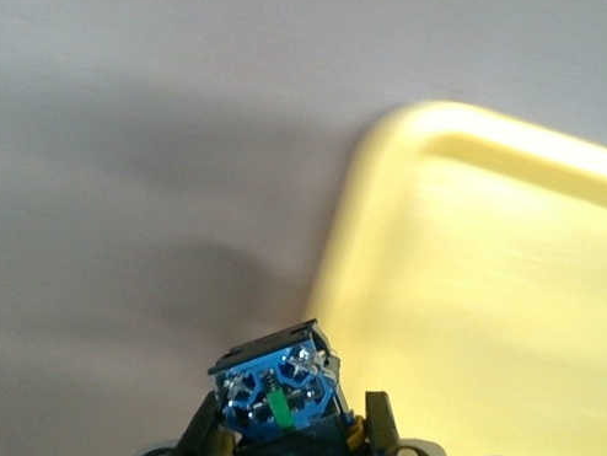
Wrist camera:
what depth is the yellow tray @ 546,314 at
Reply in plain English.
Maybe 0.247 meters.

distance camera the dark blue-black button @ 278,390
Reply in plain English.
0.133 meters from the camera.

Estimate depth: the spot at pixel 111,386. Reply in plain English.
Somewhere near 0.281 meters.

Check if the spot at pixel 317,434 is closer to camera than the spot at pixel 386,1. (Y/N)
Y.

